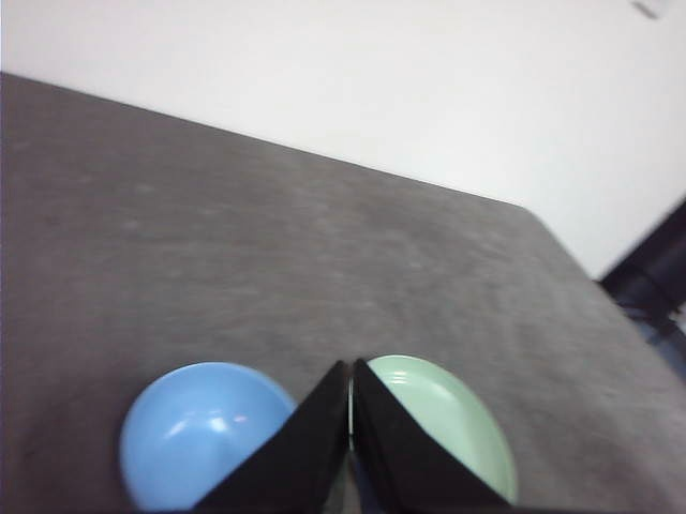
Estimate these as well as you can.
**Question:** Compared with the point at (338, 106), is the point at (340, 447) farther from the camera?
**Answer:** no

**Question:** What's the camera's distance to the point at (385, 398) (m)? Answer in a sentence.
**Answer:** The camera's distance to the point at (385, 398) comes out to 0.099 metres.

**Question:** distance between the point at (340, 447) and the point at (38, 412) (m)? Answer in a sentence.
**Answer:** Measured in 3D, the distance from the point at (340, 447) to the point at (38, 412) is 0.356 metres.

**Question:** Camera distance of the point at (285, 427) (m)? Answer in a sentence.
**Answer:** The image puts the point at (285, 427) at a depth of 0.088 metres.

